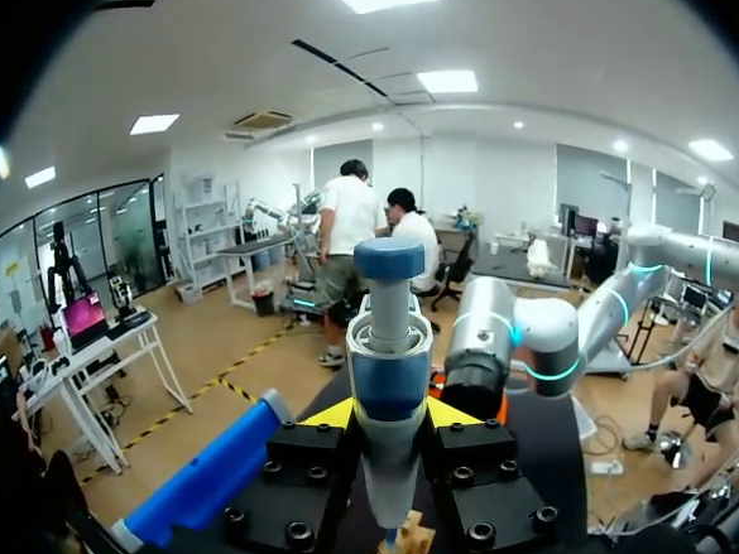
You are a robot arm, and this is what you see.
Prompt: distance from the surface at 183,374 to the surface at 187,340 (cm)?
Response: 69.6 cm

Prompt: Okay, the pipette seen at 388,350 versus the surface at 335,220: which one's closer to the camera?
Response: the pipette seen at 388,350

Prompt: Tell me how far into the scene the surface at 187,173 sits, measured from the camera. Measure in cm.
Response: 357.4 cm

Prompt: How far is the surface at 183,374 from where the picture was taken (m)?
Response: 1.861 m

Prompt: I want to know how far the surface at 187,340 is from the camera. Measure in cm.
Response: 243.1 cm

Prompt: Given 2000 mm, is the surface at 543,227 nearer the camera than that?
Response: no

